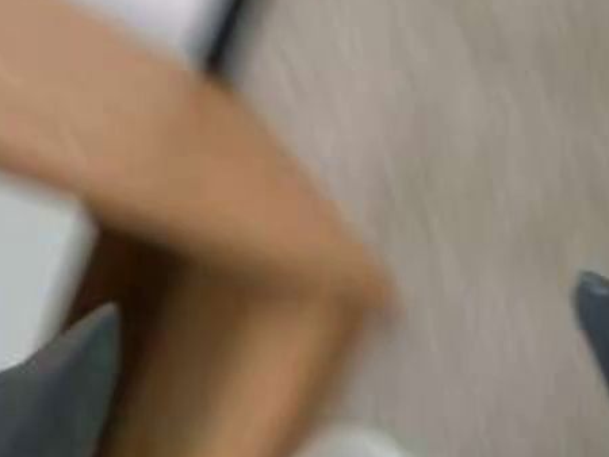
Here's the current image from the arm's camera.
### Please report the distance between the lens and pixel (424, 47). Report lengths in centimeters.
59.9

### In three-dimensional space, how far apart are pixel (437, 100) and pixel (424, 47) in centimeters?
4.6

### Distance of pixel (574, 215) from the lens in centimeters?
46.4

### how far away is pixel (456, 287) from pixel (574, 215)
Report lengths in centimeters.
10.0

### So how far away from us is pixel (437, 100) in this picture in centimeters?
57.6

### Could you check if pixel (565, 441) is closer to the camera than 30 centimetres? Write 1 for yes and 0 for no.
0

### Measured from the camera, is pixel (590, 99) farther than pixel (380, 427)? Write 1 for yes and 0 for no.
0

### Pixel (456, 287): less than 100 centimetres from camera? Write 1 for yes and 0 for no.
1

